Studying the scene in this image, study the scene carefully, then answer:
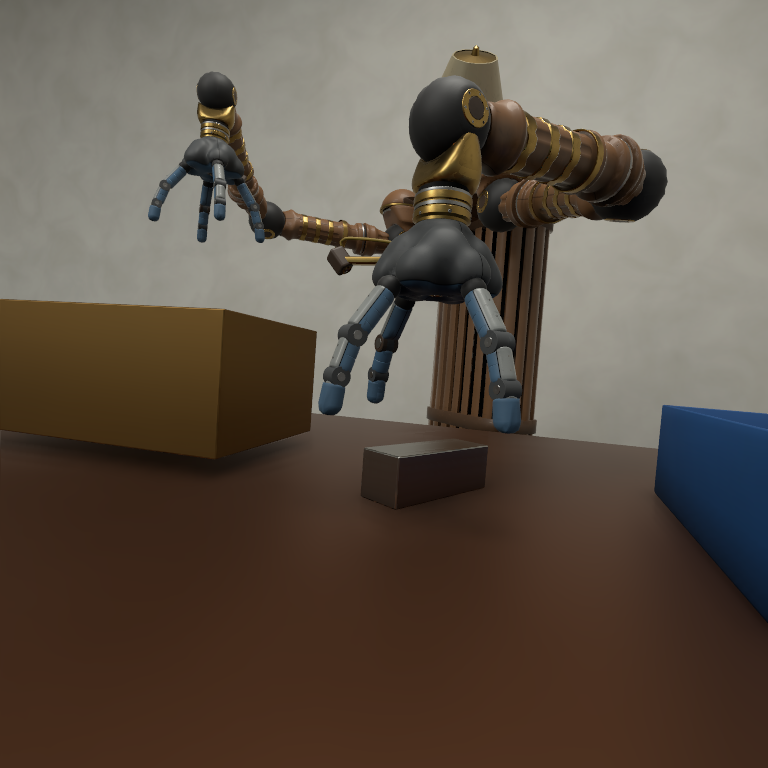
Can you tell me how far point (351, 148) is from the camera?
3.08 m

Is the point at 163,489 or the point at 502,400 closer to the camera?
the point at 502,400

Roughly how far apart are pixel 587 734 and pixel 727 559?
0.22 m

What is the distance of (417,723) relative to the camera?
16.6cm

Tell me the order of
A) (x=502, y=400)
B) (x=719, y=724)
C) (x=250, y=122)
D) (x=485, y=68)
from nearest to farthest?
(x=719, y=724) → (x=502, y=400) → (x=485, y=68) → (x=250, y=122)

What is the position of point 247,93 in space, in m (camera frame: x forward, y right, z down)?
(3.265, -0.998, -2.124)

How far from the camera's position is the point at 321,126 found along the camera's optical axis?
10.269 feet

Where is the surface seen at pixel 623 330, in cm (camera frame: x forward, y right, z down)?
(268.7, 144.1, -32.2)

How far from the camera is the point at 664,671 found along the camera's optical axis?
0.680 ft

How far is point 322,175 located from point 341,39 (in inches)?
36.44

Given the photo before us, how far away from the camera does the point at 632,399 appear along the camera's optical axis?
2.68 metres

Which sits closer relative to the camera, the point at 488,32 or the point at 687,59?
the point at 687,59

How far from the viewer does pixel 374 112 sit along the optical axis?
3.04 m

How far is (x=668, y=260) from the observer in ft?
8.60

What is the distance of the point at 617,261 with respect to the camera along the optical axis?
2.69 m

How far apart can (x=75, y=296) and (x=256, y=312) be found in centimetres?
166.8

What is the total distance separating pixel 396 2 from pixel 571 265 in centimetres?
212.4

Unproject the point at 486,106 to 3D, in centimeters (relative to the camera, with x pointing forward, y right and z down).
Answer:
(42.9, 9.9, -26.7)

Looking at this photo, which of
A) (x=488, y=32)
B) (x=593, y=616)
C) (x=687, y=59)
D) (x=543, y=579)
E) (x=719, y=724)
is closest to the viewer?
(x=719, y=724)

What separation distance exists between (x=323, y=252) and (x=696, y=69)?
2460mm

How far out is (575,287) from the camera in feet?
9.01

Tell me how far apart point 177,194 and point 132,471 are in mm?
3579

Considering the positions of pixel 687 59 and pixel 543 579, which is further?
pixel 687 59
